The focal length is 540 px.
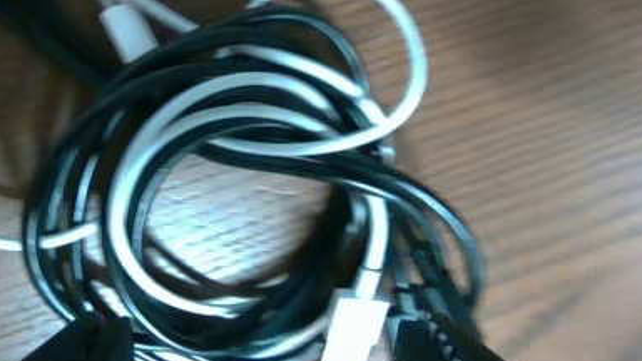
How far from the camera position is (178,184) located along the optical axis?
15.0cm

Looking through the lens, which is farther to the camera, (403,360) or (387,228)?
(387,228)

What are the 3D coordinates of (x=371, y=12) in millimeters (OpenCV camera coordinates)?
(15, -50, 162)

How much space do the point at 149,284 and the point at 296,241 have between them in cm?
4.9

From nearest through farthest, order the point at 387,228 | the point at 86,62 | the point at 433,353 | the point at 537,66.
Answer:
the point at 433,353 < the point at 86,62 < the point at 387,228 < the point at 537,66

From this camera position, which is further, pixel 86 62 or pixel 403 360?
pixel 86 62

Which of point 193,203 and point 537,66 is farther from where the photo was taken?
point 537,66

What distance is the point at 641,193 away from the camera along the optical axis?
221 mm

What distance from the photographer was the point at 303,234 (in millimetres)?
169

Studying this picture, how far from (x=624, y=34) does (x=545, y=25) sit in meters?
0.04

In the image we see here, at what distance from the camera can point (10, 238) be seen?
136 mm

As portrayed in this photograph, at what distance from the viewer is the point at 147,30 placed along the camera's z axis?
0.431ft

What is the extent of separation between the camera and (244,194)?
15.9 centimetres

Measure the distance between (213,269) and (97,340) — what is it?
0.270ft

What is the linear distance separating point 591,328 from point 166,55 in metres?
0.20

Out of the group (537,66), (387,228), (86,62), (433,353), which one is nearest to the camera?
(433,353)

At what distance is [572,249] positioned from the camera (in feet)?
0.70

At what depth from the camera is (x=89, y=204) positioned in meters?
0.13

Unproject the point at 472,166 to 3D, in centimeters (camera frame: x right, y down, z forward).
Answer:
(5.0, -0.5, 18.8)

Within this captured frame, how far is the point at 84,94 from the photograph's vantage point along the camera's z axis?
0.14 meters

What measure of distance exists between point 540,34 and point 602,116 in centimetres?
4.2

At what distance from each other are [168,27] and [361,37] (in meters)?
0.06

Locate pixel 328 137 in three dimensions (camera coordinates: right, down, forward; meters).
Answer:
(0.001, -0.011, 0.139)
